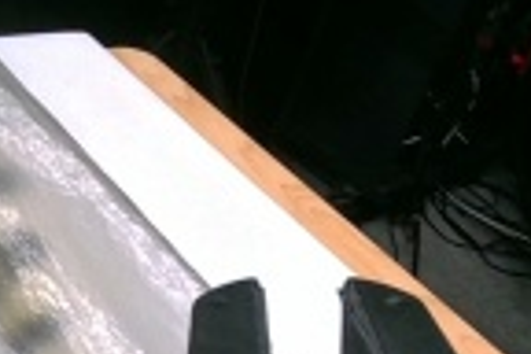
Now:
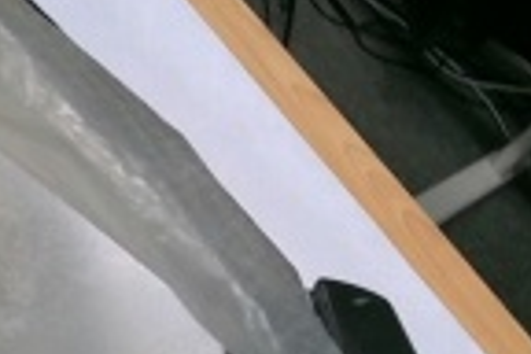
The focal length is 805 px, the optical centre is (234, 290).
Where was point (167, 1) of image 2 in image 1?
[297, 238]
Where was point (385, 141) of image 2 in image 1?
[526, 350]
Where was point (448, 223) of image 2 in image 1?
out of view
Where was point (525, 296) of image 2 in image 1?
out of view
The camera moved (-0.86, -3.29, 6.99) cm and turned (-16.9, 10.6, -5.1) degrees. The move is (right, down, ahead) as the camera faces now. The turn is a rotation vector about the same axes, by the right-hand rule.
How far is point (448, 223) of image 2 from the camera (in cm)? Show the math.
Same point in image 1: out of view, so can't triangulate
Depth: about 154.1 cm
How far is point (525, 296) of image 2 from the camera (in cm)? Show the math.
Same point in image 1: out of view, so can't triangulate
Depth: about 153.9 cm
